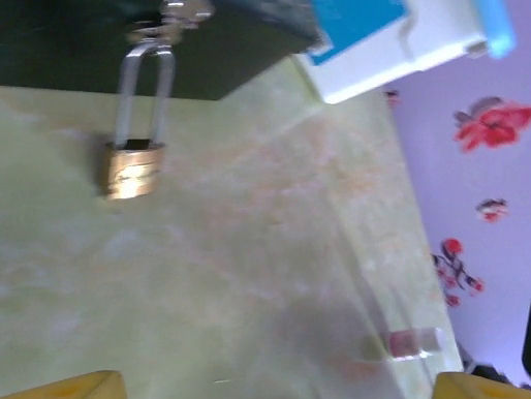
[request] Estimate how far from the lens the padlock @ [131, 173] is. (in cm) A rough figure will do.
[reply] 19cm
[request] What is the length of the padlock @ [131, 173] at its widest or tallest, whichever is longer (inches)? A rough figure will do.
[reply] 3in
